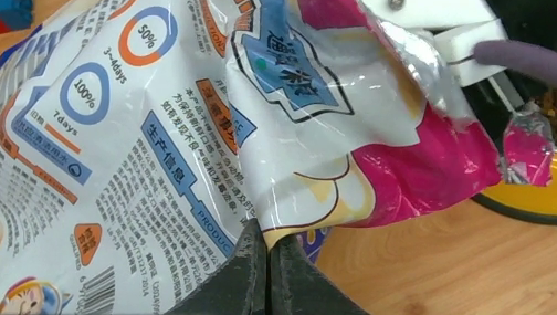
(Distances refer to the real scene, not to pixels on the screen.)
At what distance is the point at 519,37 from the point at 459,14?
0.068m

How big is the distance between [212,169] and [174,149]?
16mm

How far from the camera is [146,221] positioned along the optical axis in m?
0.170

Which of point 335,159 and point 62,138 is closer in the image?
point 335,159

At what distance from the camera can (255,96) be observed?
134mm

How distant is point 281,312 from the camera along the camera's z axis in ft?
0.259

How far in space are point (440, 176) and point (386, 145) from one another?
1.8cm

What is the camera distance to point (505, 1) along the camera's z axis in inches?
7.98

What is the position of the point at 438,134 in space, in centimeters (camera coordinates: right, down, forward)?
(4.5, -0.6, 13.5)

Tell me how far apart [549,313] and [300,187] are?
30.6 centimetres

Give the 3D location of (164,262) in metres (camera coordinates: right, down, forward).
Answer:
(-0.040, 0.036, 0.164)

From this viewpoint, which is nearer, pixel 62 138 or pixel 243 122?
pixel 243 122

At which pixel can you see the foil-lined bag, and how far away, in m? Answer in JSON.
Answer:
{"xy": [150, 123], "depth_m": 0.165}

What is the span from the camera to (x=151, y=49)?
16.6cm

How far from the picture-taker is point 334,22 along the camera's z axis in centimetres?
13.8

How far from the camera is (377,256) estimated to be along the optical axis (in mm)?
366

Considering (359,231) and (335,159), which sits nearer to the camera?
(335,159)

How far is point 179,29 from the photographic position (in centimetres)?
16.3
